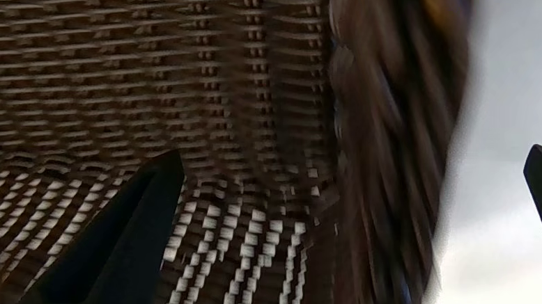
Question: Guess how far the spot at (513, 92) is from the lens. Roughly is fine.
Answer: 24cm

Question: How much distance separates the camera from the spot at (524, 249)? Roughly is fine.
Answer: 29cm

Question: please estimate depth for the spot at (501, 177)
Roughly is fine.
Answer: 27cm

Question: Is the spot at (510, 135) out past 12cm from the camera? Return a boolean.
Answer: true

